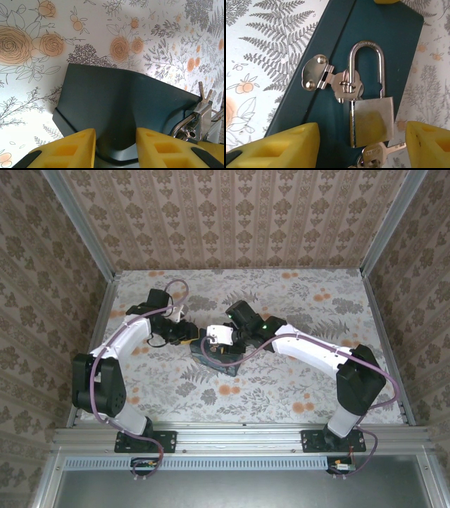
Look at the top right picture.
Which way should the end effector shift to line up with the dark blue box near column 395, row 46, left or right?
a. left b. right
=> b
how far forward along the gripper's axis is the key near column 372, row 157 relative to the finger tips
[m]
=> 0.006 metres
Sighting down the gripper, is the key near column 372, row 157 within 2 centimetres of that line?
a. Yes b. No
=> b
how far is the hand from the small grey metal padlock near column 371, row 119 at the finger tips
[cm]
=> 1.5 centimetres
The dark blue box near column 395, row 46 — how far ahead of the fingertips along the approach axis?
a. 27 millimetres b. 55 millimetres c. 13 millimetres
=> b
